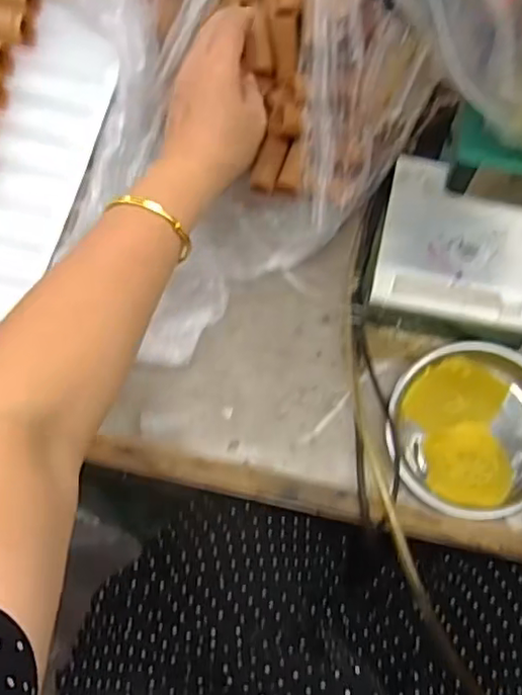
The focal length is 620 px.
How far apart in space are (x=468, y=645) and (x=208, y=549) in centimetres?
23.8

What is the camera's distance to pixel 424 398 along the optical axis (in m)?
0.481

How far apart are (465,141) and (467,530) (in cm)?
27.0

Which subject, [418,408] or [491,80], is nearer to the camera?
[491,80]

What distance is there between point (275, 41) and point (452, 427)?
336mm

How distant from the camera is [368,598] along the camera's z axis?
0.600 meters

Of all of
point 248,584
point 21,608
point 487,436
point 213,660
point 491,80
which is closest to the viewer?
point 21,608

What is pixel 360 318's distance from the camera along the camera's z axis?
492 millimetres

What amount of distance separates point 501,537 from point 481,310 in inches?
6.55

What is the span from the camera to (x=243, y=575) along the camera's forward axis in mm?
531

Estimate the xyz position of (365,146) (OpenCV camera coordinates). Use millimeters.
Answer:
(82, -155, 500)

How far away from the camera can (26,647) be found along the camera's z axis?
0.735 feet

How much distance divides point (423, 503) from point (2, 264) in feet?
1.213

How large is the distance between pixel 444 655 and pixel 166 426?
30.3 cm

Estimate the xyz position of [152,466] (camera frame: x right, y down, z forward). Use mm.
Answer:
(-80, 88, 454)

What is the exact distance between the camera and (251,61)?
1.687ft

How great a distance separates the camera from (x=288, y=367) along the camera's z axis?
499mm

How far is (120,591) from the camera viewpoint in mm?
517

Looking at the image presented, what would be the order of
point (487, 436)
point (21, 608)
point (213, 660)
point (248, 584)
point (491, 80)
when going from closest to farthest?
1. point (21, 608)
2. point (491, 80)
3. point (213, 660)
4. point (487, 436)
5. point (248, 584)

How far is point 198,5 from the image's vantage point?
479 mm

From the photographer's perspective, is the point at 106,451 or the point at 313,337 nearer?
the point at 106,451

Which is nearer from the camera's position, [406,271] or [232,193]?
[406,271]

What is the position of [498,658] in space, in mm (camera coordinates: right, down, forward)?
(199, 260, 492)
